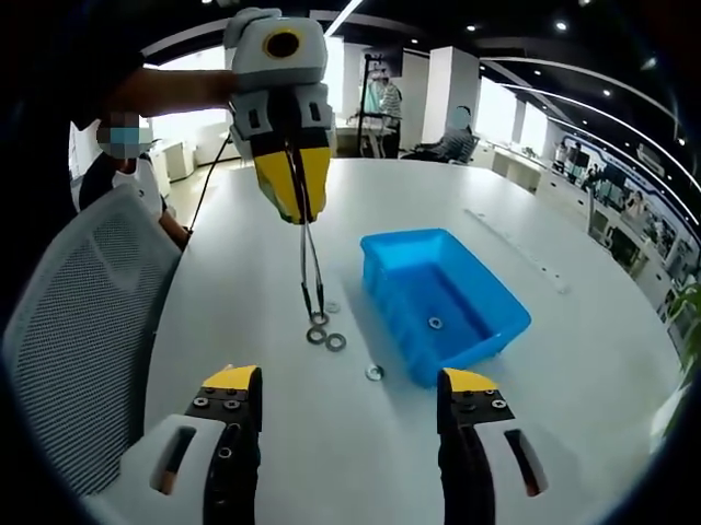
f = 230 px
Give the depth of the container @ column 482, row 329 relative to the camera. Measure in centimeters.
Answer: Approx. 21.7cm.
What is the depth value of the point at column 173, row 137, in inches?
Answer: Approx. 109.5in.
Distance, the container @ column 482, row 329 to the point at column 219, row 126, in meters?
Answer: Approx. 4.637m.
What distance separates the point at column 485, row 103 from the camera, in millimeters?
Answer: Approx. 3168mm.
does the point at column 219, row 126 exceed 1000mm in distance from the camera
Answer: Yes.
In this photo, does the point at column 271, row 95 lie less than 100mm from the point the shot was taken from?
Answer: No.
